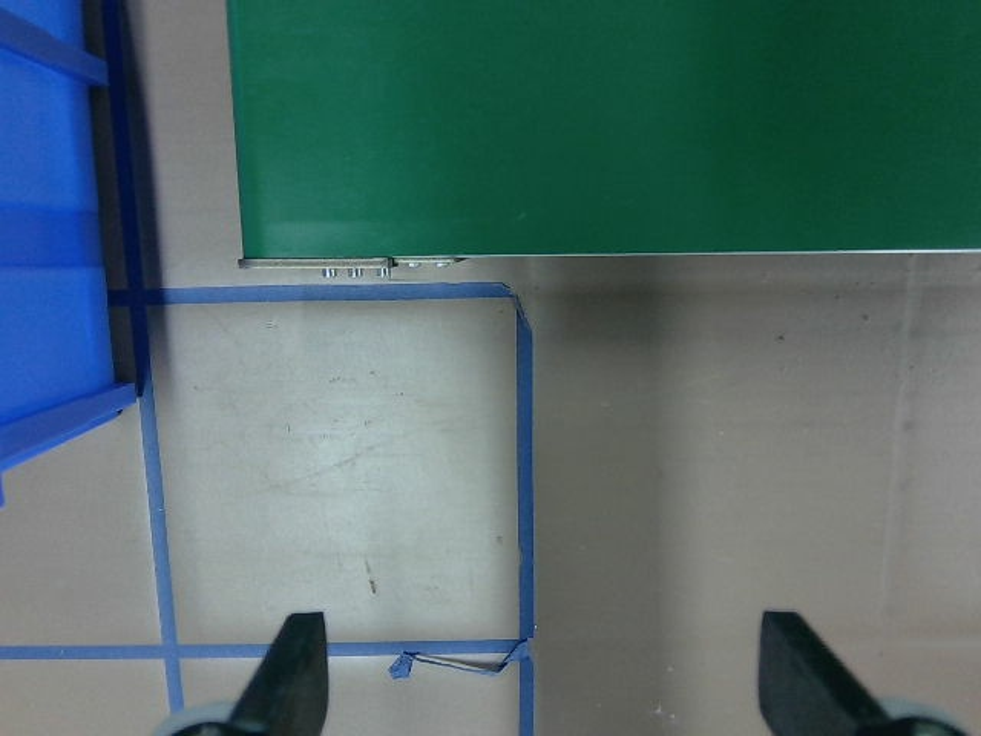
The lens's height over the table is 17.4 inches.
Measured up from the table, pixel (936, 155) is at 2.7 inches.
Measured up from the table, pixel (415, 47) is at 2.7 inches.
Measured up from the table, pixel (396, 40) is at 2.7 inches.
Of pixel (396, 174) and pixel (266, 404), pixel (266, 404) is lower.
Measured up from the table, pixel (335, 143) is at 2.7 inches.
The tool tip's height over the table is 11.5 inches.
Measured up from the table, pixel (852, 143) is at 2.7 inches.
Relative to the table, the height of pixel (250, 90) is 2.7 inches.
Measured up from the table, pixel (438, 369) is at 0.0 inches.
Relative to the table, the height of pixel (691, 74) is 2.7 inches.
